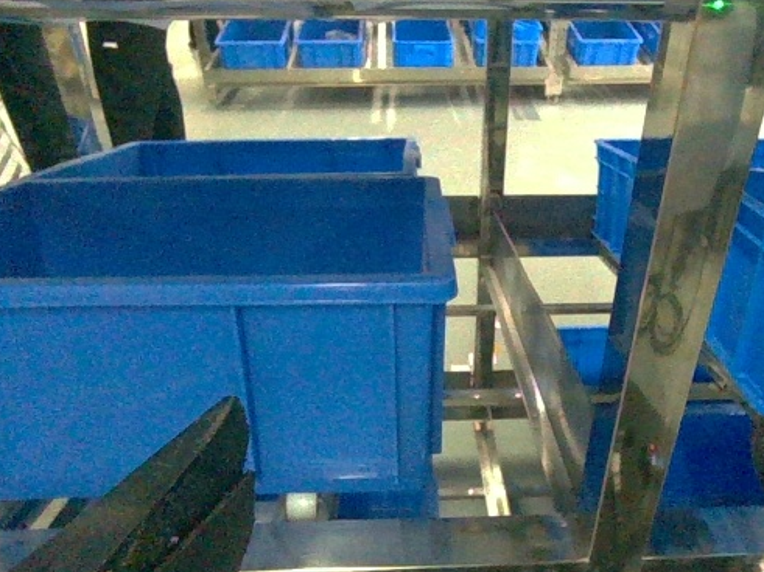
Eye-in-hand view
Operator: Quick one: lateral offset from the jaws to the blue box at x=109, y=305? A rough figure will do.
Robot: 219 millimetres left.
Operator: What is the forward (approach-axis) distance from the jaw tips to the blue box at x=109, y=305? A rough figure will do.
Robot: About 243 millimetres.
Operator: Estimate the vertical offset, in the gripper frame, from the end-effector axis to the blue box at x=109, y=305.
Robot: 146 millimetres down.
